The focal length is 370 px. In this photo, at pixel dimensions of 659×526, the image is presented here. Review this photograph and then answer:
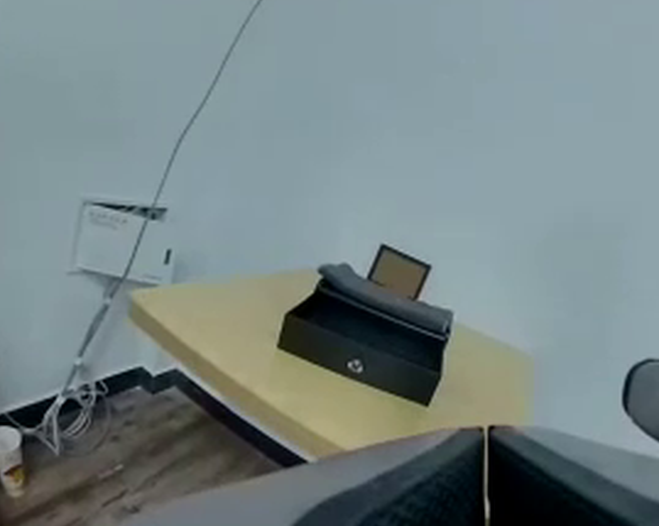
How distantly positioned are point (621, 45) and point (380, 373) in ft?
3.20

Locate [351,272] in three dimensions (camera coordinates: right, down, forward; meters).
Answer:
(0.041, 0.019, 0.731)

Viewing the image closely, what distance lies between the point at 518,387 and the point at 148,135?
115.7 centimetres

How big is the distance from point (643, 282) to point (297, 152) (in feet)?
3.37

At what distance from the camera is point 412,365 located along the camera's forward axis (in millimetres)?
495

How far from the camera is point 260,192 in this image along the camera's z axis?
119.0 centimetres

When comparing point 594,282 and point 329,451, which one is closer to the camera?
point 329,451

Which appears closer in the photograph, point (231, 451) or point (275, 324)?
point (275, 324)

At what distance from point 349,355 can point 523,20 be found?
93.9 centimetres

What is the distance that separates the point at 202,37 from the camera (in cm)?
104.6

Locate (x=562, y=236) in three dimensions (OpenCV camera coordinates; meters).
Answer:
(0.552, -0.062, 0.766)

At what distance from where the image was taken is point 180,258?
1.38 metres

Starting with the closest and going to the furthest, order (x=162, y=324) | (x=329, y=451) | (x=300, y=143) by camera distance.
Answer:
(x=329, y=451) → (x=162, y=324) → (x=300, y=143)

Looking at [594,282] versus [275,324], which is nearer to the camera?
[275,324]

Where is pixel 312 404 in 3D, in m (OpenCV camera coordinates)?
(-0.027, 0.171, 0.454)

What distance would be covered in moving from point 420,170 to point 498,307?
0.42 meters

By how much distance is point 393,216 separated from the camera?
0.98m

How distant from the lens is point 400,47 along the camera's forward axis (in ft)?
3.11

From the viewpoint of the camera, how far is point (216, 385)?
1.571 ft

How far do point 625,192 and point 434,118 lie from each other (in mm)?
537

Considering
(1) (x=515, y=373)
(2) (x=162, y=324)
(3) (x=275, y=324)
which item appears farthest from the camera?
(1) (x=515, y=373)

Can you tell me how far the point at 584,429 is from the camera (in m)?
0.76

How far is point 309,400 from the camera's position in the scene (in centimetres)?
46.4
